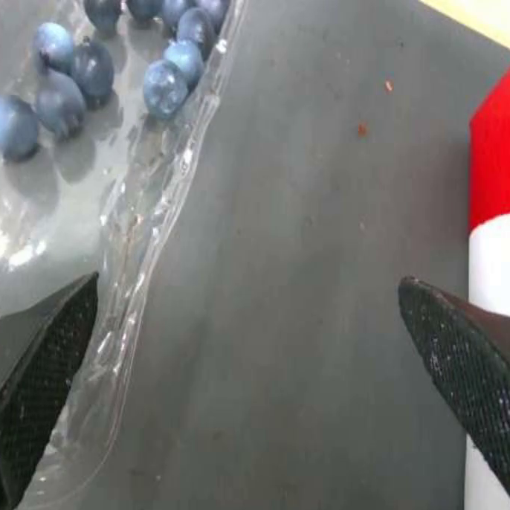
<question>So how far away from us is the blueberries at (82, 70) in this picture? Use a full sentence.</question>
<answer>Looking through the camera, the blueberries at (82, 70) is about 16.2 cm away.</answer>
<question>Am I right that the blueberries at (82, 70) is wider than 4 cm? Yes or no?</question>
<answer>No.</answer>
